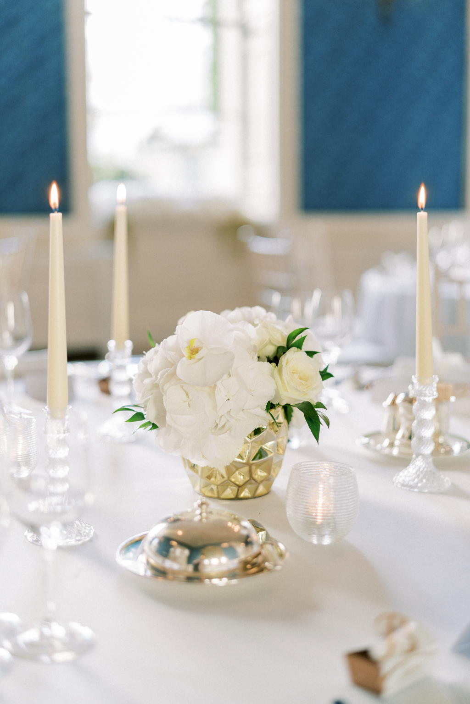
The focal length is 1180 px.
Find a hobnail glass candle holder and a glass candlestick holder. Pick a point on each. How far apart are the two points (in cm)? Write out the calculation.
Hobnail glass candle holder: pixel (422, 442), depth ≈ 153.6 cm
Glass candlestick holder: pixel (56, 484), depth ≈ 109.7 cm
Offset across the image ≈ 41.0 cm
Depth offset = 153.6 - 109.7 = 43.9 cm
Total distance = √(offset across the image² + depth offset²) = √(41.0² + 43.9²) = 60.1 cm
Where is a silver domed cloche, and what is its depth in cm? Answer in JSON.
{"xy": [202, 548], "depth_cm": 122.3}
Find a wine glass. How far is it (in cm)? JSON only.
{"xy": [331, 332], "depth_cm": 202.8}
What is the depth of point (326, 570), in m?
1.26
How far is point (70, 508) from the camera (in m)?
1.10
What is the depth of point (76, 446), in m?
1.11
